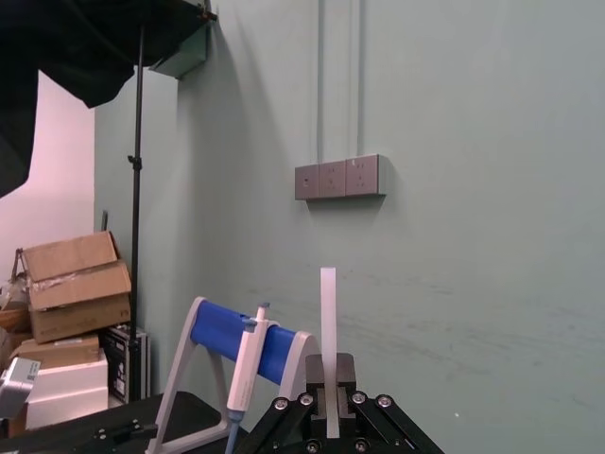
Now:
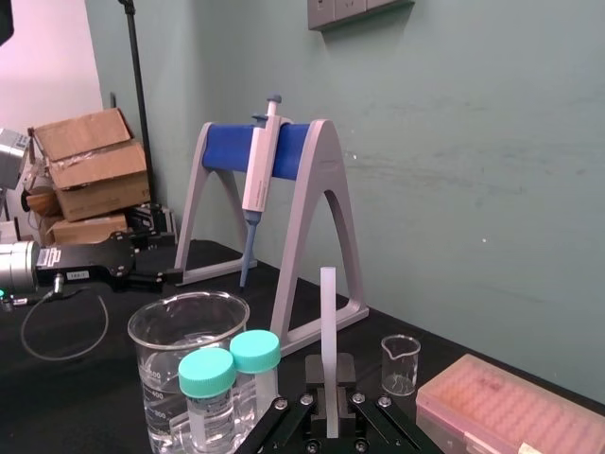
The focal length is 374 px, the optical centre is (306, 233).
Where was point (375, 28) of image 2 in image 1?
[353, 208]
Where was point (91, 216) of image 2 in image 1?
[62, 337]
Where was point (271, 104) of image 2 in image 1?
[260, 309]
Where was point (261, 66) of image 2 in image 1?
[250, 218]
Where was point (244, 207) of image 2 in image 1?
[229, 405]
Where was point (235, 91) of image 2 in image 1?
[225, 234]
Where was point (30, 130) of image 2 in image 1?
[19, 251]
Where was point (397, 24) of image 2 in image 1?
[372, 208]
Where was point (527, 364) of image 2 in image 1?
out of view
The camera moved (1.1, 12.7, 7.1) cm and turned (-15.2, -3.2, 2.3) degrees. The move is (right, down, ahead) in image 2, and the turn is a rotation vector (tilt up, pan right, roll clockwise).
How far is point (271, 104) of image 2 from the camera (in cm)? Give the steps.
Match in image 1: (260, 309)
Lens distortion: small
Without the rotation = (260, 309) rotated by (15.2, 3.2, -2.3) degrees = (283, 210)
Parallax in y = 210 − 104 = 106 px
Pixels from centre = 210 − 233 = -23 px
Depth = (focal length × move down − pixels from centre × move ahead) ÷ parallax = (374 × 12.7 − (-23) × 7.1) ÷ 106 = (4749.8 − (-163.3)) ÷ 106 = 4913.1 ÷ 106 = 46.4 cm
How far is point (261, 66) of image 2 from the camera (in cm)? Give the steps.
Match in image 1: (250, 218)
Lens distortion: small
Without the rotation = (250, 218) rotated by (15.2, 3.2, -2.3) degrees = (267, 118)
Parallax in y = 118 − 66 = 52 px
Pixels from centre = 118 − 233 = -115 px
Depth = (focal length × move down − pixels from centre × move ahead) ÷ parallax = (374 × 12.7 − (-115) × 7.1) ÷ 52 = (4749.8 − (-816.5)) ÷ 52 = 5566.3 ÷ 52 = 107.0 cm
